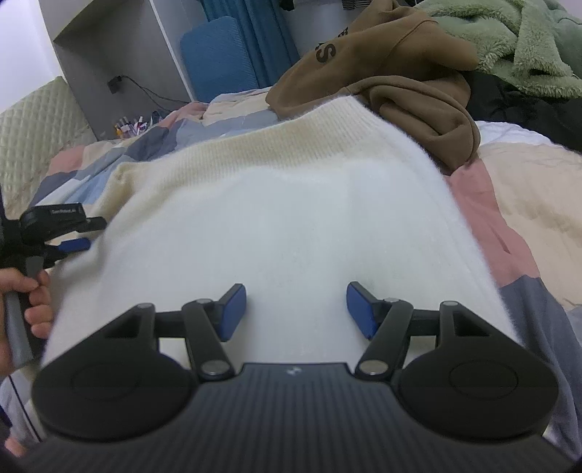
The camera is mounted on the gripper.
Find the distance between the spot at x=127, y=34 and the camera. 107.2 cm
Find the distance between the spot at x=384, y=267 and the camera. 14.5 cm
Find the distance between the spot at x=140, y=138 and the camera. 66.2 cm
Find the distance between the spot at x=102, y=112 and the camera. 119.7 cm
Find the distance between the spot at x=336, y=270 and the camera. 15.3 cm
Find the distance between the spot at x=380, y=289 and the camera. 13.7 cm
